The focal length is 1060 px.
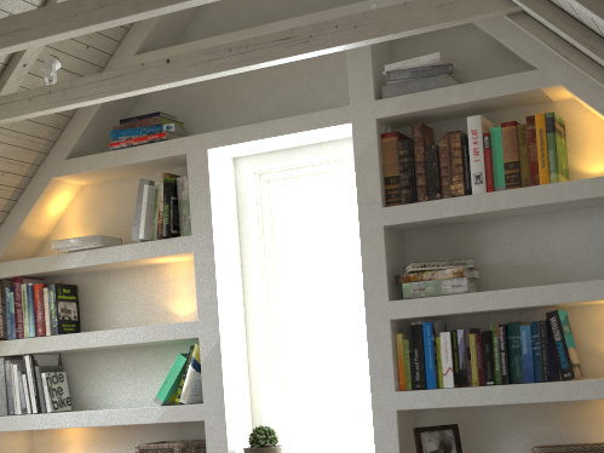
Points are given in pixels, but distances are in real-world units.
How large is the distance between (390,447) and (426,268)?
0.64 meters

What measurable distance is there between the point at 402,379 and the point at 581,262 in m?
0.74

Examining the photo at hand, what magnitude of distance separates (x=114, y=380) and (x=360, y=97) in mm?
1610

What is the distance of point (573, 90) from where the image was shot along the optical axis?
356 cm

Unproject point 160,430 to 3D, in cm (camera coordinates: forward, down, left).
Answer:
(436, 85, 59)

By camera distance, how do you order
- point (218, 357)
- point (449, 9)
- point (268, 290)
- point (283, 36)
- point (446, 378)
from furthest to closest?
point (268, 290) > point (218, 357) > point (446, 378) > point (283, 36) > point (449, 9)

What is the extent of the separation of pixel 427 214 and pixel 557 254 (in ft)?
1.55

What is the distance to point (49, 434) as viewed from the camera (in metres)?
4.61

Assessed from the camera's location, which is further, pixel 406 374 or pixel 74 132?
pixel 74 132

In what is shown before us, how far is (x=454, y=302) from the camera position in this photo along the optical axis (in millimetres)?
3658

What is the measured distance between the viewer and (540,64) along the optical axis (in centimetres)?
362

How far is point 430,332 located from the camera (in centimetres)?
372

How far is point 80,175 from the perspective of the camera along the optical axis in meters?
4.45

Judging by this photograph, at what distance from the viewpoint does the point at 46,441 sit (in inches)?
182

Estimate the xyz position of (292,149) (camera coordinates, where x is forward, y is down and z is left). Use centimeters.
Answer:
(422, -29, 4)

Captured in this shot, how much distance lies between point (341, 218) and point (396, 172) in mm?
497

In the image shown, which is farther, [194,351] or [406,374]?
[194,351]

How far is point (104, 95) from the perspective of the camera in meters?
3.72

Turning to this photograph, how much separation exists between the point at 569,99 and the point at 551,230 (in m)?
0.45

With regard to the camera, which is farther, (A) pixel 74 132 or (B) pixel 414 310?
(A) pixel 74 132

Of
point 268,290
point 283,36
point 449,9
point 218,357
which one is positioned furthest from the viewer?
point 268,290

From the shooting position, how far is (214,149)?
416cm

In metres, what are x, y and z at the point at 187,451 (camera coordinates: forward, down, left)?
(4.10, 0.88, 0.45)
